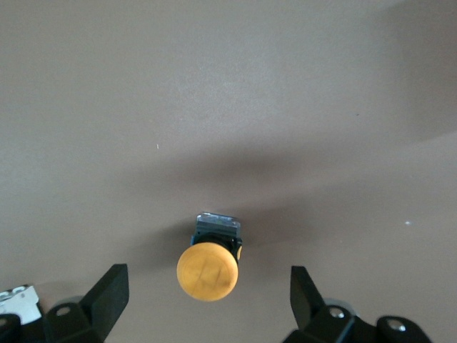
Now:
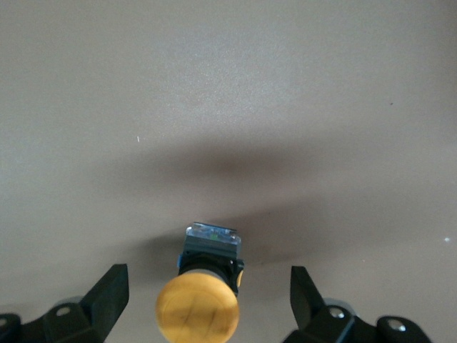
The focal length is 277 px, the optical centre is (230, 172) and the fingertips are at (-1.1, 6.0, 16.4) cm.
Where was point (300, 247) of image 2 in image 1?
[290, 232]
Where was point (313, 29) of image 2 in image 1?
[293, 58]
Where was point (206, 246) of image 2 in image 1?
[213, 228]
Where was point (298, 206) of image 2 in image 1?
[286, 198]
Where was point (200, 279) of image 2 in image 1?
[209, 247]
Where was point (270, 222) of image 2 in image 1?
[264, 211]
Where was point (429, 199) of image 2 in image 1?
[391, 190]
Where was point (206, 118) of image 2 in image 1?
[210, 129]
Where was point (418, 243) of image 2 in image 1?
[384, 226]
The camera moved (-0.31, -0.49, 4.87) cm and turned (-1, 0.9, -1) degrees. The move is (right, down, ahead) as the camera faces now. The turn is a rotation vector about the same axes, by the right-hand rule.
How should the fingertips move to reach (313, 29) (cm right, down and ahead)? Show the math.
Same point in image 1: (293, 58)
Lens distortion: small
Corrected for the turn = (293, 58) rotated by (1, -0.9, 1) degrees = (291, 54)
Disparity in y = 54 − 29 = 25 px
Pixels from centre = 54 − 172 = -118 px
Depth = (focal length × move down − pixels from centre × move ahead) ÷ disparity = (277 × (-0.49) − (-118) × 4.87) ÷ 25 = (-135.73 − (-574.66)) ÷ 25 = 438.93 ÷ 25 = 17.6 cm
Right of the camera ≈ 5.4 cm
Down from the camera ≈ -9.2 cm
Offset = (right, down, depth) − fingertips = (5.4, -9.2, 17.6) − (-1.1, 6.0, 16.4) = (6.5, -15.2, 1.2) cm
Between the fingers? no
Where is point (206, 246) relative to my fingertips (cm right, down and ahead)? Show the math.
Same point in image 1: (213, 228)
Lens distortion: small
Corrected for the turn = (213, 228) rotated by (1, -0.9, 1) degrees = (208, 223)
Disparity in y = 223 − 246 = -23 px
Pixels from centre = 223 − 172 = 51 px
Depth = (focal length × move down − pixels from centre × move ahead) ÷ disparity = (277 × (-0.49) − 51 × 4.87) ÷ (-23) = (-135.73 − 248.37) ÷ (-23) = -384.1 ÷ (-23) = 16.7 cm
Right of the camera = (x − centre x) × depth ÷ focal length = (206 − 230) × 16.7 ÷ 277 = -1.4 cm
Down from the camera = (y − centre y) × depth ÷ focal length = (246 − 172) × 16.7 ÷ 277 = 4.5 cm
Offset = (right, down, depth) − fingertips = (-1.4, 4.5, 16.7) − (-1.1, 6.0, 16.4) = (-0.3, -1.5, 0.3) cm
Between the fingers? maybe
